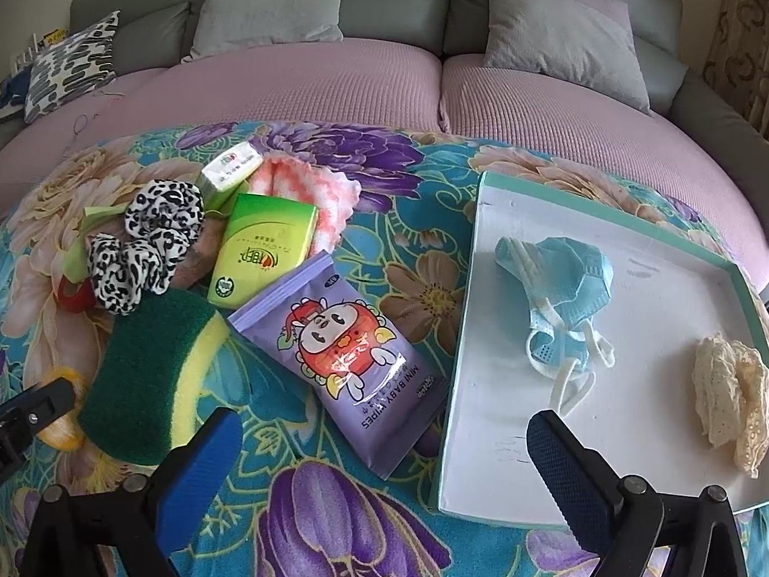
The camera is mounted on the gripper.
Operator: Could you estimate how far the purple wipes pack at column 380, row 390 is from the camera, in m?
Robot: approx. 0.151 m
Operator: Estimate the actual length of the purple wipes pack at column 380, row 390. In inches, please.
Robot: approx. 4.0 in
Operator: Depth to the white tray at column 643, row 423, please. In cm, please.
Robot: approx. 15.0 cm
